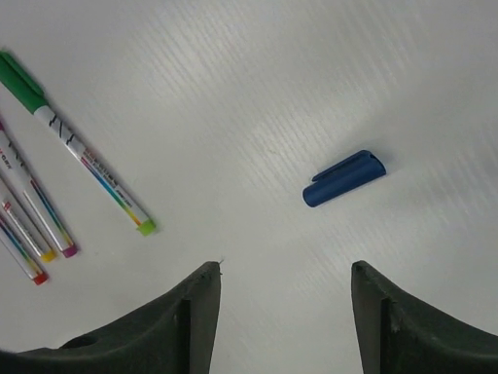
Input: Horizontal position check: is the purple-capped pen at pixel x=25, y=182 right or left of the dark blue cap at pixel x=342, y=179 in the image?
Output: left
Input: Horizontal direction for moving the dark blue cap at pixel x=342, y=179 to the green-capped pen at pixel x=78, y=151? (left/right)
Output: left
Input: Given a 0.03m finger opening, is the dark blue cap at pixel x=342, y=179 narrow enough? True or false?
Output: True
